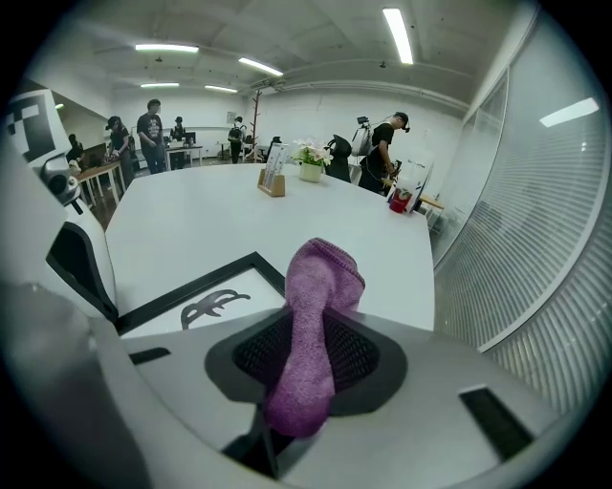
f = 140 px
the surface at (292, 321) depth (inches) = 4.1
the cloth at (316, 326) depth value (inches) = 4.0
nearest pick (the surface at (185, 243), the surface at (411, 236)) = surface at (185, 243)
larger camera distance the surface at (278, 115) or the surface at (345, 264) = surface at (278, 115)
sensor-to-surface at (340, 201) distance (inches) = 18.2
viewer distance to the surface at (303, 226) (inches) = 10.8
